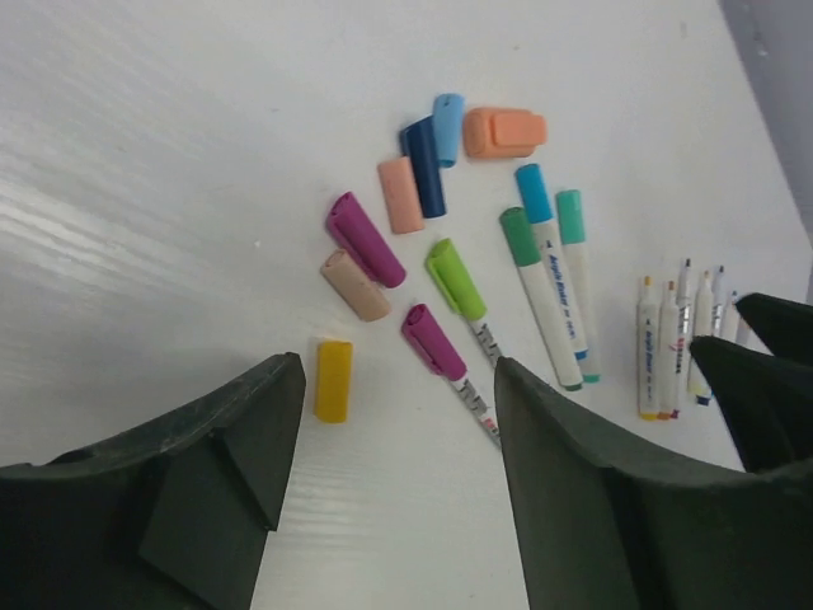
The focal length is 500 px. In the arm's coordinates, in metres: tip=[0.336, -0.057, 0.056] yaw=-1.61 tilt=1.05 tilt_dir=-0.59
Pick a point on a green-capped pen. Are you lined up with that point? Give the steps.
Green-capped pen: at (447, 270)
Where the gripper would land, going straight down: (314, 347)
Offset right in the image: about 0.064 m
Offset up in the image: about 0.030 m
Image right, in the arm's axes = (cos(yaw), sin(yaw)) = (cos(-1.61), sin(-1.61)) = (-0.039, -0.999)
Image up, in the arm's axes = (-sin(yaw), cos(yaw)) = (0.999, -0.039)
Move = offset right * image right + offset up * image up = 0.064 * (-0.039, -0.999) + 0.030 * (0.999, -0.039) = (0.027, -0.065) m
New position = tip + move = (0.336, -0.057) + (0.027, -0.065) = (0.363, -0.122) m
Distance to move = sqrt(0.027^2 + (-0.065)^2) = 0.070 m
Lined up (within 0.02 m)? 0.070 >= 0.02, so no
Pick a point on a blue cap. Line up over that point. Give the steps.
Blue cap: at (529, 174)
Where the gripper would land, going straight down: (314, 347)
Offset right in the image: about 0.124 m
Offset up in the image: about 0.080 m
Image right, in the arm's axes = (cos(yaw), sin(yaw)) = (cos(-1.61), sin(-1.61)) = (-0.039, -0.999)
Image up, in the arm's axes = (-sin(yaw), cos(yaw)) = (0.999, -0.039)
Move = offset right * image right + offset up * image up = 0.124 * (-0.039, -0.999) + 0.080 * (0.999, -0.039) = (0.075, -0.127) m
New position = tip + move = (0.336, -0.057) + (0.075, -0.127) = (0.411, -0.184) m
Distance to move = sqrt(0.075^2 + (-0.127)^2) = 0.147 m
Lined up already (within 0.02 m)? 0.147 >= 0.02, so no
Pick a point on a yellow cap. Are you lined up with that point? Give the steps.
Yellow cap: at (334, 365)
Where the gripper would land, going straight down: (314, 347)
Offset right in the image: about 0.006 m
Offset up in the image: about -0.008 m
Image right, in the arm's axes = (cos(yaw), sin(yaw)) = (cos(-1.61), sin(-1.61)) = (-0.039, -0.999)
Image up, in the arm's axes = (-sin(yaw), cos(yaw)) = (0.999, -0.039)
Move = offset right * image right + offset up * image up = 0.006 * (-0.039, -0.999) + (-0.008) * (0.999, -0.039) = (-0.008, -0.006) m
New position = tip + move = (0.336, -0.057) + (-0.008, -0.006) = (0.328, -0.063) m
Distance to move = sqrt((-0.008)^2 + (-0.006)^2) = 0.010 m
Lined up (within 0.02 m)? 0.010 < 0.02, so yes
